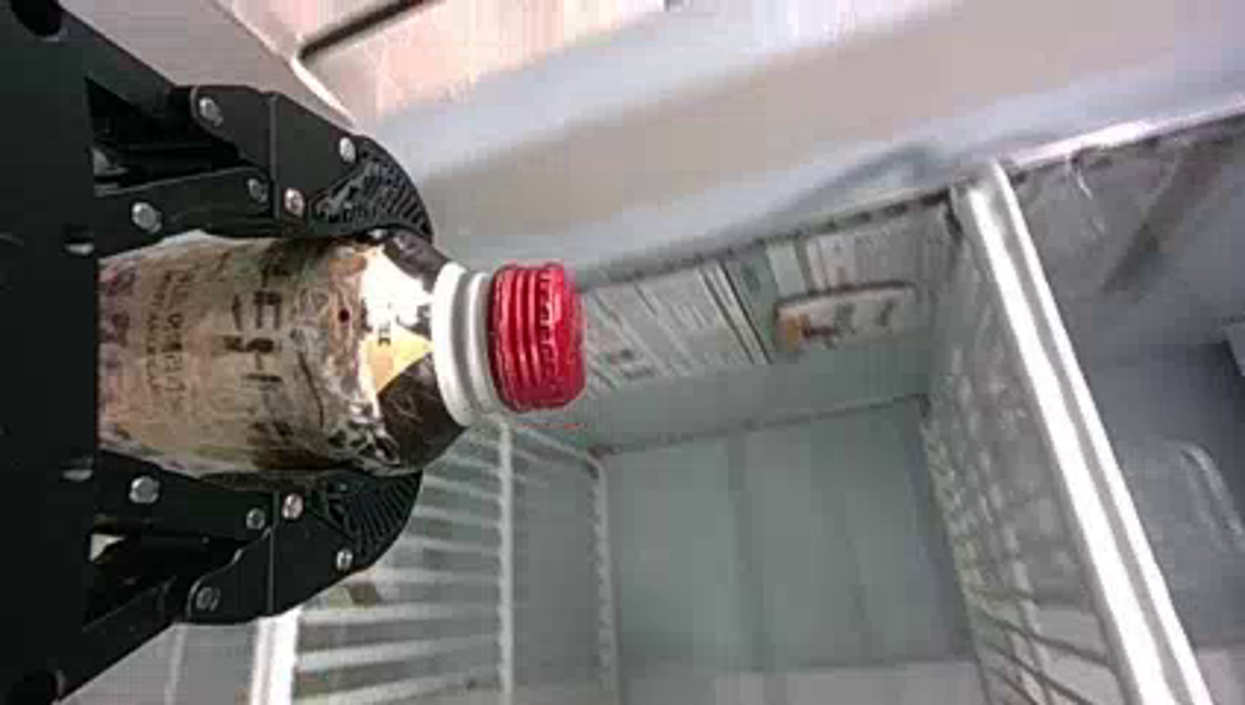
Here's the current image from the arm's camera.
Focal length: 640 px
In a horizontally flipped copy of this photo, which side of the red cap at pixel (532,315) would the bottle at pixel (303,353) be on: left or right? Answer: Right
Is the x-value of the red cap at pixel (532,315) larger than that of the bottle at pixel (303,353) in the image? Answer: Yes
